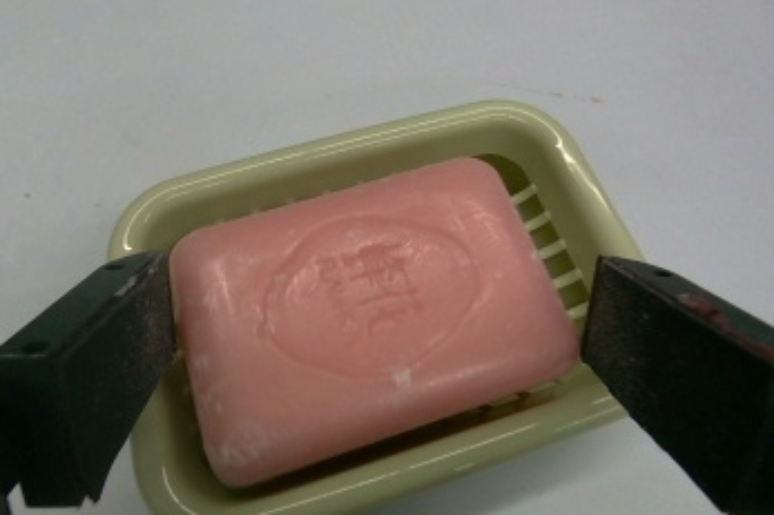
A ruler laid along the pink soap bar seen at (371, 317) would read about 7.4 cm.
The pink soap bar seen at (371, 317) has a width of 5.0 cm.
